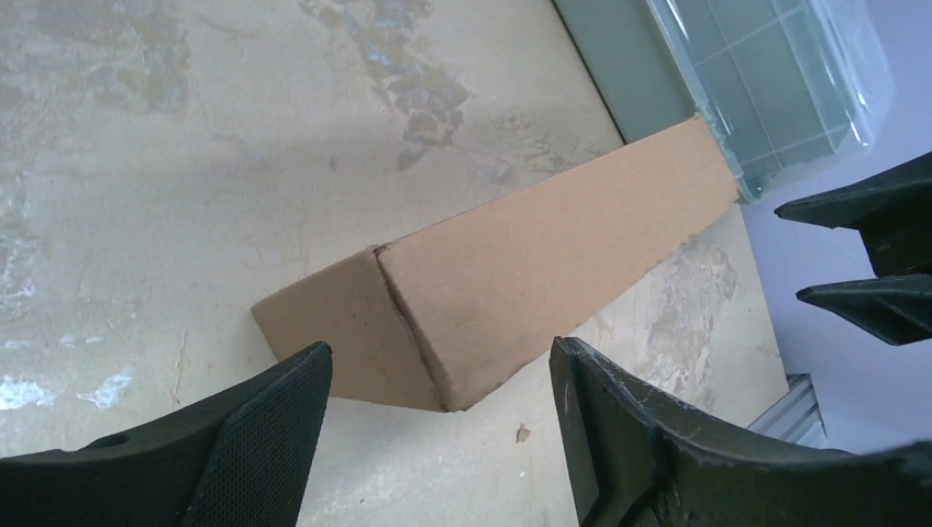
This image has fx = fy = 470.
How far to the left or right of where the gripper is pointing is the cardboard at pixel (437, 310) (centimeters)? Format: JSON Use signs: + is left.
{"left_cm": 0.4}
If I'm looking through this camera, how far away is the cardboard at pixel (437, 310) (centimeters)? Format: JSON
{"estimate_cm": 15.8}
